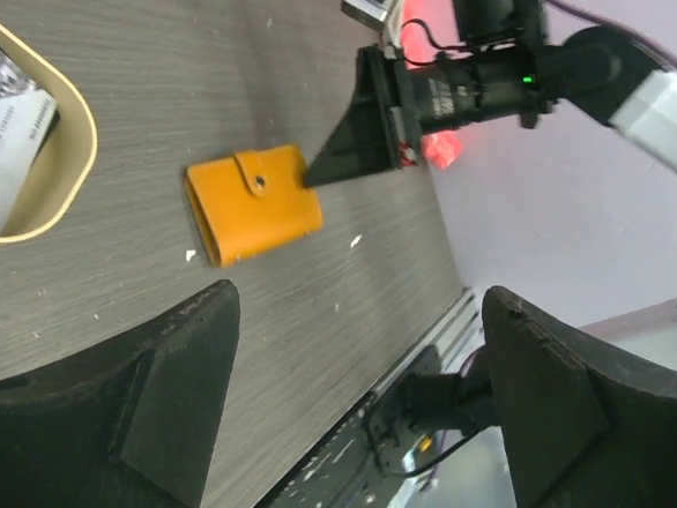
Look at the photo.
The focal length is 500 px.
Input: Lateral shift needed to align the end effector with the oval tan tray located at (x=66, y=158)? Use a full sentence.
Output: Compared with the fingertips, the oval tan tray sits off to the side by 16.1cm to the left.
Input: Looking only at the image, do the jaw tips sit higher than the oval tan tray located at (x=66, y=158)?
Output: No.
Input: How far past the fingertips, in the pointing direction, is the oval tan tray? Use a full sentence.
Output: Along where the gripper points, the separation between its tips and the oval tan tray is 12.2cm.
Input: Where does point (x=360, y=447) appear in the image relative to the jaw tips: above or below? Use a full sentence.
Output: Point (x=360, y=447) appears below the jaw tips in the image.
